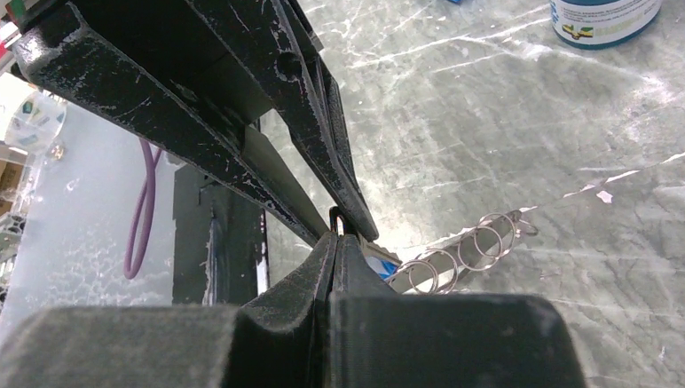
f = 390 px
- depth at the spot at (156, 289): 16 inches.
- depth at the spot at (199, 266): 15 inches.
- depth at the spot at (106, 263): 19 inches.
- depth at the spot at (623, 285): 8 inches.
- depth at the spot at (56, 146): 28 inches.
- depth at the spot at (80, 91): 4 inches.
